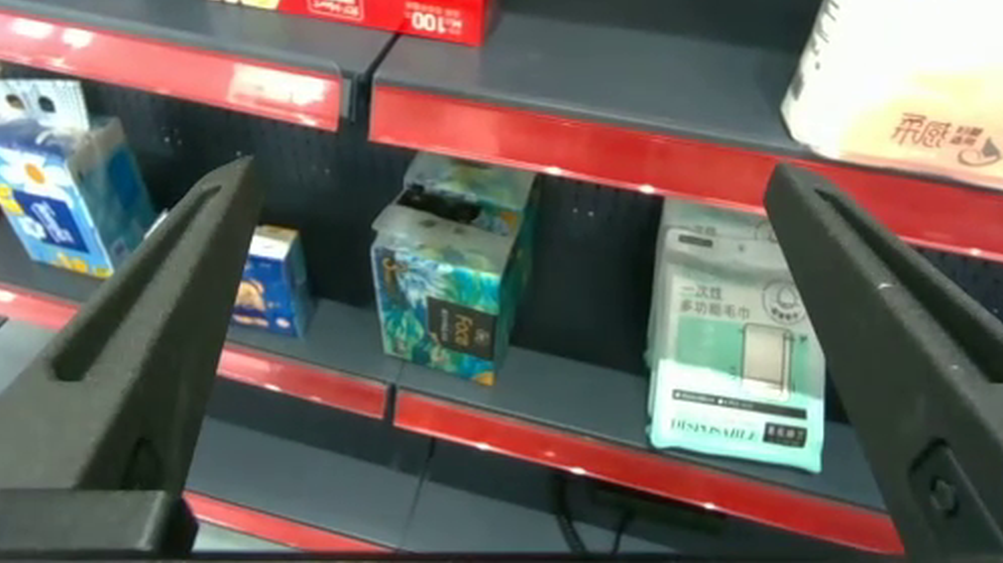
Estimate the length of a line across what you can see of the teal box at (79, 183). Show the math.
True size ~ 15.1 cm
Opposite edges: (9, 219), (131, 158)
Size in pixels = sqrt((131 - 9)**2 + (219 - 158)**2) = 136 px
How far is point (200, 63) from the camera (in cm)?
47.3
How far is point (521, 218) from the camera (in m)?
0.645
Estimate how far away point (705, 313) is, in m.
0.682
